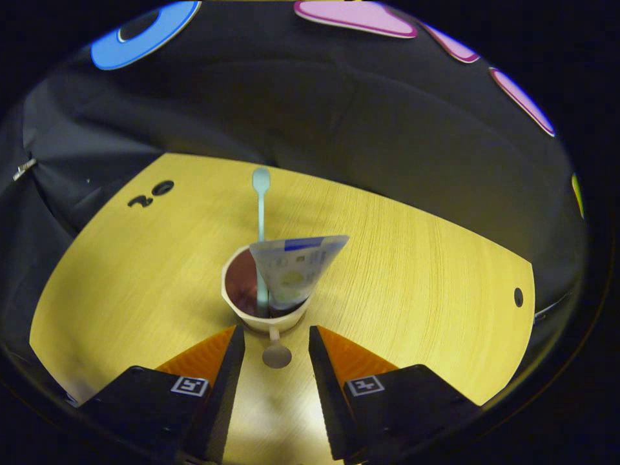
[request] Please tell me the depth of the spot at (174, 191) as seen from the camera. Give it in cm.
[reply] 37.1 cm.
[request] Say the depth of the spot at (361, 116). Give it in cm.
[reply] 23.5 cm.
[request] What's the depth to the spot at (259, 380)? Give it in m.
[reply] 0.192 m.
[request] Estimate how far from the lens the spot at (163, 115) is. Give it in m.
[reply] 0.284 m.
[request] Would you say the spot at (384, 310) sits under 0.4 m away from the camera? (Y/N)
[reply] Y.
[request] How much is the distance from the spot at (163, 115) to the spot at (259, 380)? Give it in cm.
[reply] 55.7 cm.
